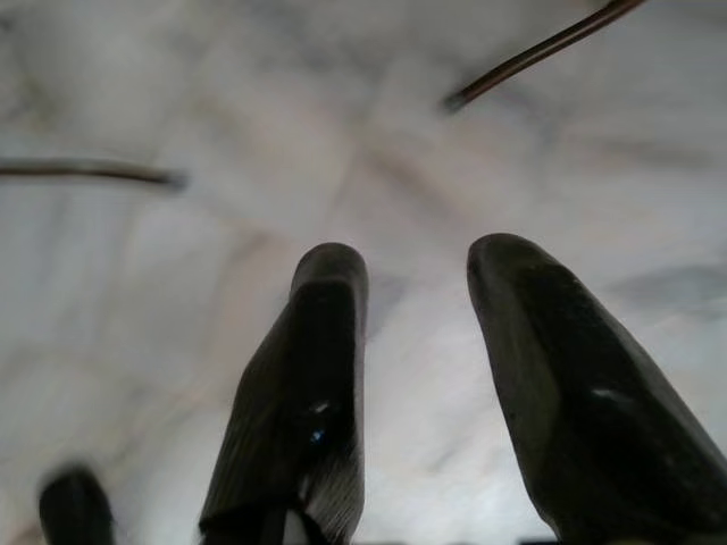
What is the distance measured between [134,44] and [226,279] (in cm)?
45.0

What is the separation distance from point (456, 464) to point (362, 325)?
63.7cm

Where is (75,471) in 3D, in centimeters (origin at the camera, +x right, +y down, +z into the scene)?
(-38.9, 27.7, 62.2)

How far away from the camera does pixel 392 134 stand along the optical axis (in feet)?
2.550

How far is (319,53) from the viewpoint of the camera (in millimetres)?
800

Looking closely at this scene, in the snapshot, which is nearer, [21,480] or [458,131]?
[21,480]

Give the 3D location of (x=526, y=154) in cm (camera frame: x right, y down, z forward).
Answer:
(27.3, -18.8, 77.6)

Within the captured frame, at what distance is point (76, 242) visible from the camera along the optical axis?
74.4 cm

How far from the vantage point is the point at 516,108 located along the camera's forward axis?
789mm

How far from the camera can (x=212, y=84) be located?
78.8 centimetres

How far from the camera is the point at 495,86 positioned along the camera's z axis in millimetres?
793

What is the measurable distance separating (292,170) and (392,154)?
16.8 cm

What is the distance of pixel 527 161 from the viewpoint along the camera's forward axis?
774mm

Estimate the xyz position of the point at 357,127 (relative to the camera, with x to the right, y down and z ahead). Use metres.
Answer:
(-0.012, -0.234, 0.780)

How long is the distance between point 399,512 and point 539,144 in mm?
613

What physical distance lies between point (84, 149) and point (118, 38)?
0.665 ft

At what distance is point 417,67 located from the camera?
799 millimetres

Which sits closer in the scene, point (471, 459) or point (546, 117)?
point (471, 459)

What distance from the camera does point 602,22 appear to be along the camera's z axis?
0.634 m

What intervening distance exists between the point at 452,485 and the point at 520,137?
558 mm

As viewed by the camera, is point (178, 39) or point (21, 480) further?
point (178, 39)
